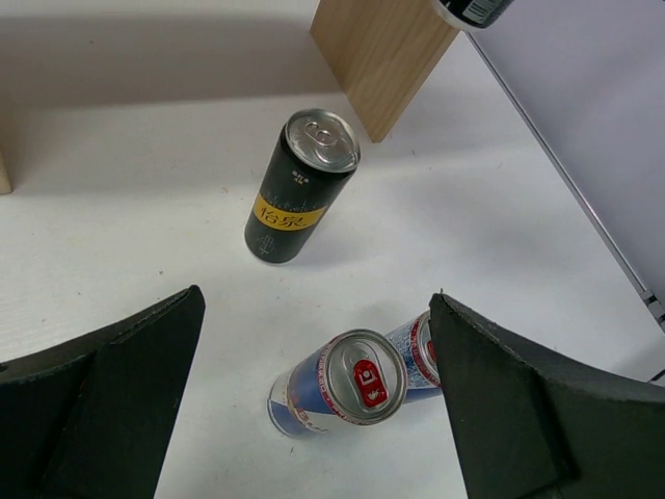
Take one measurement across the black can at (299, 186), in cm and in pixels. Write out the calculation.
Actual span ≈ 5.4 cm
Edge pixels: (265, 174), (334, 200)
Span in pixels = √((334 − 265)² + (200 − 174)²) = 74 px
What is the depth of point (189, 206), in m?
0.378
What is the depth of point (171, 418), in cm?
12.4
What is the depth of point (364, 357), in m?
0.231
